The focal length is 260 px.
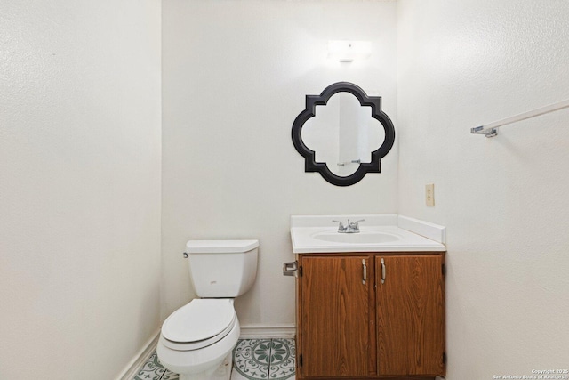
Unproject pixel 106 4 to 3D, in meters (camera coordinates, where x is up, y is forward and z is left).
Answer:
(0.93, 1.32, 0.90)

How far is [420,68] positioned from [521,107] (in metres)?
0.82

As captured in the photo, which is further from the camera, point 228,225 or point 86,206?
point 228,225

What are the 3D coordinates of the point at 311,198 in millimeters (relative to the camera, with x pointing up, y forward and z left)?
(-59, 1934, -199)

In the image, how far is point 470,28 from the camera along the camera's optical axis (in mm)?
1135

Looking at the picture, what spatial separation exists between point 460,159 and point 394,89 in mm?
951

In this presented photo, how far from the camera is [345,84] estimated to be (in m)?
1.91

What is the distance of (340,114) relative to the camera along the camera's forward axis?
1932 mm

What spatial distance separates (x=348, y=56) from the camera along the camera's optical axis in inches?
73.5

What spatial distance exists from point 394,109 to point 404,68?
11.0 inches

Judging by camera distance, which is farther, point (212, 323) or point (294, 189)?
point (294, 189)

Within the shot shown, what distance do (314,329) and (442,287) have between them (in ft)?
2.20

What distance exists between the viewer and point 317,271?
1.31 m

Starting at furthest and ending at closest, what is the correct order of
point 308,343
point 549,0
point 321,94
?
1. point 321,94
2. point 308,343
3. point 549,0

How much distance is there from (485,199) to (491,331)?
0.51 m

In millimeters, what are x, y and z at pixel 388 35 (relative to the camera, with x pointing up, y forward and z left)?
(1138, 1938, -768)

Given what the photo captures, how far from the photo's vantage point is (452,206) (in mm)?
1272

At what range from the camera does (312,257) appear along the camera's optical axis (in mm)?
1313

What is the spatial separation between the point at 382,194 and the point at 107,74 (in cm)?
185

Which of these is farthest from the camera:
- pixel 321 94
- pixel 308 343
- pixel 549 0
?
pixel 321 94

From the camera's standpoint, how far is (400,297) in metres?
1.31

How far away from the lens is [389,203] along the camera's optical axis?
6.40 ft

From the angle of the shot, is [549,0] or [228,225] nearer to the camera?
[549,0]
